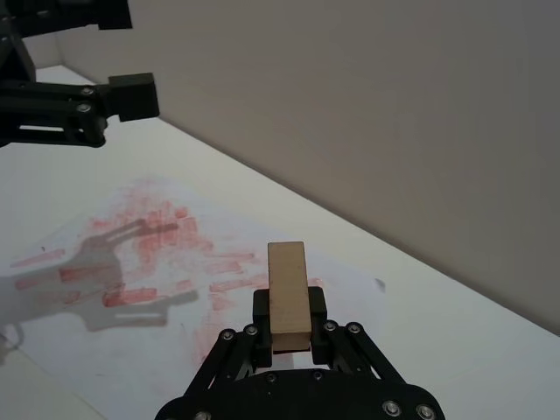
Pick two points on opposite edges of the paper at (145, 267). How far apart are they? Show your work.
Real span ≈ 19.9 cm
Edge pixels: (63, 384), (197, 195)
Apparent span = √((197 − 63)² + (384 − 195)²) = 232 px
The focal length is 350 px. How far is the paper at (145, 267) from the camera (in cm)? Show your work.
Distance from the camera = focal length × real span ÷ apparent span = 350 × 19.9 ÷ 232 = 30.0 cm
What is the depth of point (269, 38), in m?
0.334
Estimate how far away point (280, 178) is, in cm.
41.8
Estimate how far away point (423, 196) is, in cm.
31.5
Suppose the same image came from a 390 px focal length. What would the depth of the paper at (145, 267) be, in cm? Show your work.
Distance from the camera = focal length × real span ÷ apparent span = 390 × 19.9 ÷ 232 = 33.5 cm
